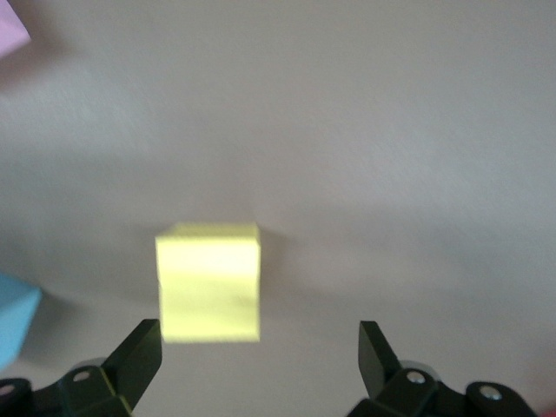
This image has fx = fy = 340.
The distance from the camera to the surface at x=68, y=368 is 0.267 meters.
The depth at the surface at x=91, y=99 is 0.241 meters.
The surface at x=325, y=82 and the surface at x=318, y=96 sit about 0.011 meters from each other.
The estimated depth of the surface at x=325, y=82 from the camera is 0.250 meters.
The distance from the camera to the surface at x=508, y=287 comes out to 0.283 meters.
Looking through the camera, the surface at x=473, y=374 is about 0.292 meters away.
The range from the camera to the surface at x=92, y=88 is 0.240 meters.
